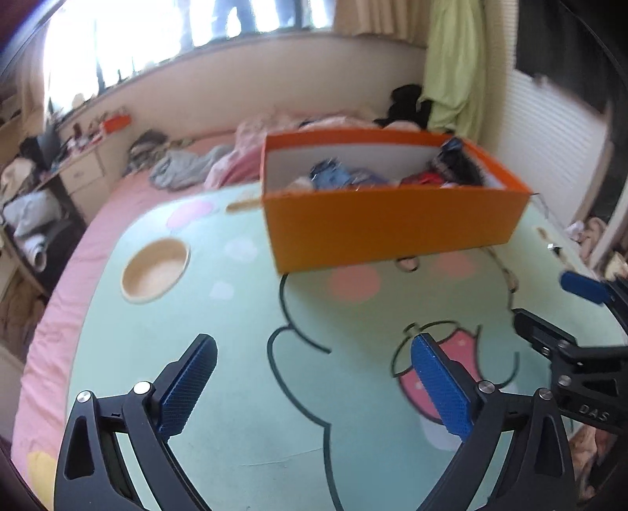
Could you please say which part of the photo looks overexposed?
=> The window at the top left
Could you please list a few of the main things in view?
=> Box, table, bed, curtains, window, gripper
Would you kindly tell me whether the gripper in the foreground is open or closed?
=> It is open
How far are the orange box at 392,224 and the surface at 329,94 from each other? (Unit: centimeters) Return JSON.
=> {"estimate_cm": 134.8}
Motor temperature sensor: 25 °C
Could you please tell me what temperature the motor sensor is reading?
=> The motor temperature sensor reads 25 °C.
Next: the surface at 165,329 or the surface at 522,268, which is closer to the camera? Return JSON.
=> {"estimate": "surface at 165,329"}
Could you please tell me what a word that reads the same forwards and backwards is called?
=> A palindrome
